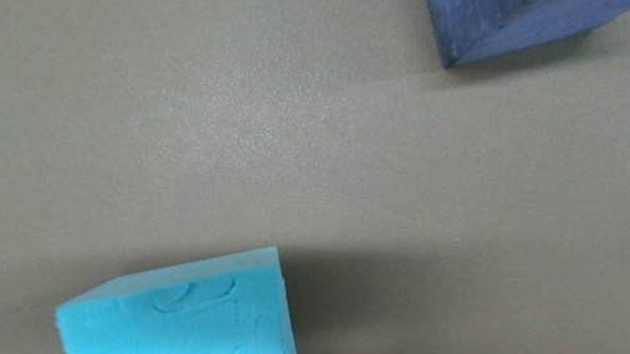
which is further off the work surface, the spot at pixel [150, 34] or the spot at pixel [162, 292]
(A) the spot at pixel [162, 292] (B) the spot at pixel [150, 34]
(A)
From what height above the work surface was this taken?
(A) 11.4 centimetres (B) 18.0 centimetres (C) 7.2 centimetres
(B)
